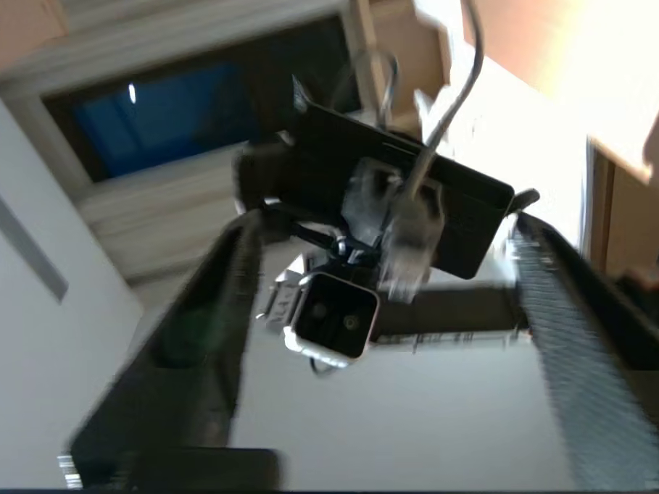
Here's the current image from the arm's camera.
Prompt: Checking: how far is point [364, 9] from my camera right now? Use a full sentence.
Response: Point [364, 9] lies at roughly 2.27 m from the camera.

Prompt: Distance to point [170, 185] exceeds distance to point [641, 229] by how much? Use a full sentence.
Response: Point [170, 185] is more remote from the camera than point [641, 229] by 1.36 m.

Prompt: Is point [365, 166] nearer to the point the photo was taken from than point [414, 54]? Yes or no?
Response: yes

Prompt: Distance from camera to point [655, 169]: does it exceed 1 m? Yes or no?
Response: no

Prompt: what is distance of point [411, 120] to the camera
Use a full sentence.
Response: Point [411, 120] has a depth from the camera of 2.54 m.

